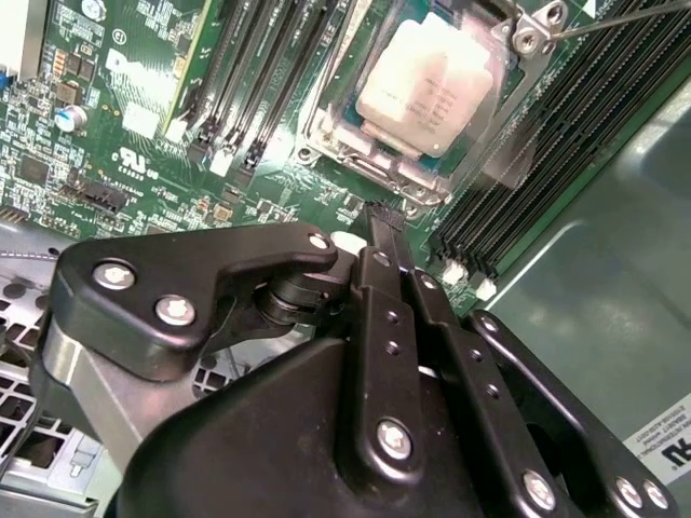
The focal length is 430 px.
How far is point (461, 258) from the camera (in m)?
0.201
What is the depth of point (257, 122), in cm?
17.5
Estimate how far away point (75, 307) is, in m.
0.065
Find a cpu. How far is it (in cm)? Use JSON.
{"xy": [433, 86], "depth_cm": 16.3}
